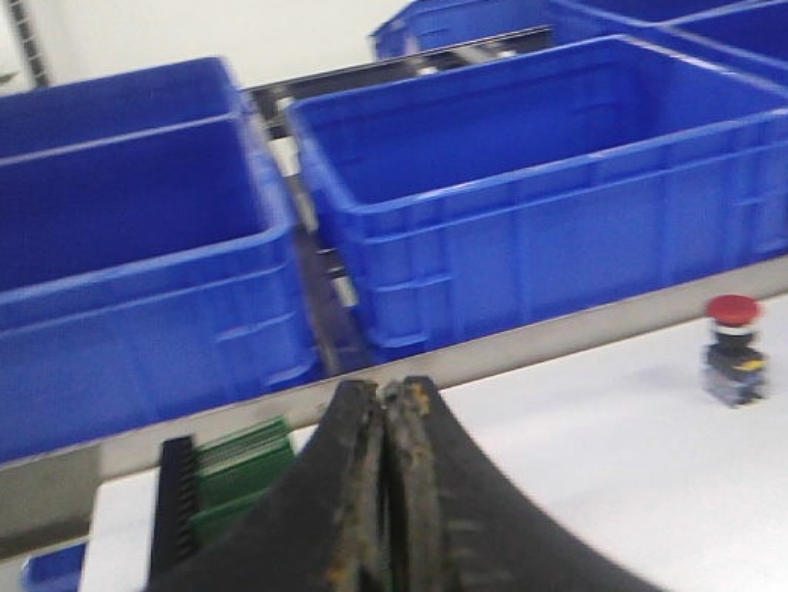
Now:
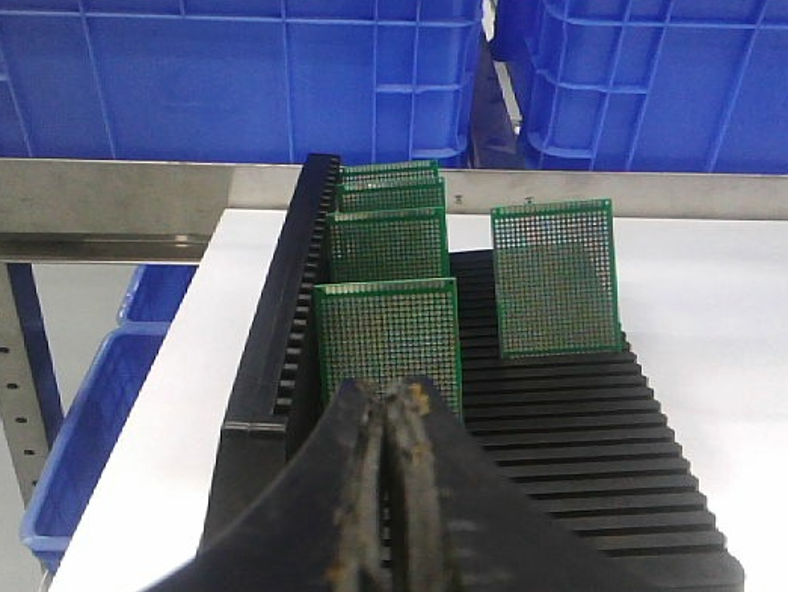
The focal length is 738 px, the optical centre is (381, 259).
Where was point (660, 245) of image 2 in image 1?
[503, 404]
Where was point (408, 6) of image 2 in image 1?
[223, 267]
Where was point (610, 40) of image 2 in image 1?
[404, 247]
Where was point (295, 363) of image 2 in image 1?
out of view
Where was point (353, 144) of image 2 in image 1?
[208, 388]
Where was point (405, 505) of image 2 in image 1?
on the gripper
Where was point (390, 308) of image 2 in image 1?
out of view
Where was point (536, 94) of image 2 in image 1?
[361, 296]
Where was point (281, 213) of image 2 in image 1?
[154, 474]
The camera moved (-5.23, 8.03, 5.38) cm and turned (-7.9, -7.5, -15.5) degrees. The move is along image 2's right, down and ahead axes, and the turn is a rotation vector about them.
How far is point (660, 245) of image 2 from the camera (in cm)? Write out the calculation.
Same point in image 1: (503, 404)
Lens distortion: small
Corrected for the turn = (503, 404) rotated by (7.9, 7.5, 15.5) degrees = (570, 344)
Disparity in y = 344 - 245 = 99 px
Pixels from centre = 344 - 259 = 85 px
Depth = (focal length × move down - pixels from centre × move ahead) / disparity = (738 × 8.03 - 85 × 5.38) / 99 = (5926.14 - 457.3) / 99 = 5468.84 / 99 = 55.2 cm
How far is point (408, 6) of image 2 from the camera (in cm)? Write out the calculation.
Same point in image 1: (223, 267)
Lens distortion: small
Corrected for the turn = (223, 267) rotated by (7.9, 7.5, 15.5) degrees = (337, 137)
Disparity in y = 137 - 6 = 131 px
Pixels from centre = 137 - 259 = -122 px
Depth = (focal length × move down - pixels from centre × move ahead) / disparity = (738 × 8.03 - (-122) × 5.38) / 131 = (5926.14 - (-656.36)) / 131 = 6582.5 / 131 = 50.2 cm
